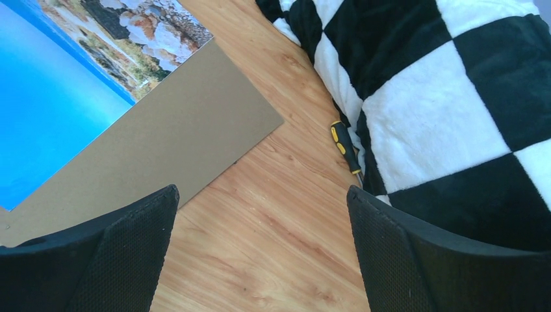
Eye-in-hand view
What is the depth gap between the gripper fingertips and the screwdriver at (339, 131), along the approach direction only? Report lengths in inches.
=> Estimated 11.3 in.
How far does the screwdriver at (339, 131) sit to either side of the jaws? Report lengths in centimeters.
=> My estimate is 12.9 cm to the right.
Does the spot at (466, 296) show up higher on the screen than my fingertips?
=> No.
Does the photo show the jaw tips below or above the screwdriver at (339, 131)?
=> In the photo, the jaw tips are below the screwdriver at (339, 131).
